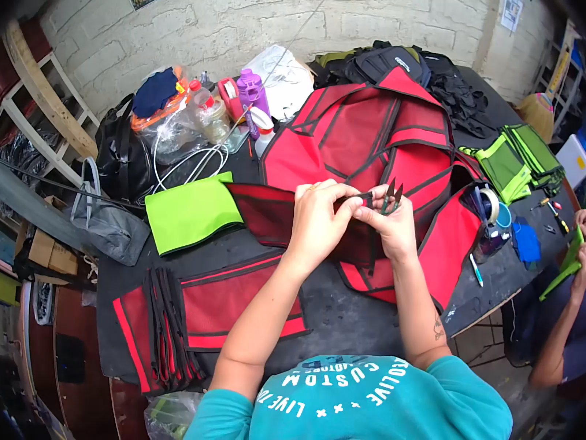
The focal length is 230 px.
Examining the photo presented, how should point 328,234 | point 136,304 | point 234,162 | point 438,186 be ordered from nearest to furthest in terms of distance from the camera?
point 328,234
point 438,186
point 136,304
point 234,162

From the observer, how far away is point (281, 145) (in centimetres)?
52.5

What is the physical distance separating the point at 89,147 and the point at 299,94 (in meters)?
0.894

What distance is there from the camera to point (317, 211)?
261 mm

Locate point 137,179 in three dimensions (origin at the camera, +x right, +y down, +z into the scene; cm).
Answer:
(-46.0, -11.9, 54.2)

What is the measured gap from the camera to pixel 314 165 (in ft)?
1.691

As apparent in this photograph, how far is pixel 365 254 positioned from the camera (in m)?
0.442

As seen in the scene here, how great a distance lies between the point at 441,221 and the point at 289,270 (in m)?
0.338

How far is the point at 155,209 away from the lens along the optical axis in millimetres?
516

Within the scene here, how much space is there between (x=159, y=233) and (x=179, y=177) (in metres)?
0.238

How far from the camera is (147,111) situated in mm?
492

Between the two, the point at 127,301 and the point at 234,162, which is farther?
the point at 234,162

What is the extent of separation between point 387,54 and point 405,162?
39.1cm

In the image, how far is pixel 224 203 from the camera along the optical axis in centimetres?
55.2

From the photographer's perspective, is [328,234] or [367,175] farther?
[367,175]

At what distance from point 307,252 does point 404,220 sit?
0.146 meters

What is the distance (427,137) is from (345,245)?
0.999 feet

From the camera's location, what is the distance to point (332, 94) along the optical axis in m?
0.558

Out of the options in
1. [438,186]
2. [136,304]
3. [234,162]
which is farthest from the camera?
[234,162]

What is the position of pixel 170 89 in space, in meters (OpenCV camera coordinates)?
(-0.351, -0.376, 0.500)

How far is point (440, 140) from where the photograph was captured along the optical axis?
402 millimetres

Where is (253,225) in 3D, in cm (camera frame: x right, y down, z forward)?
(-8.4, 1.1, 47.5)
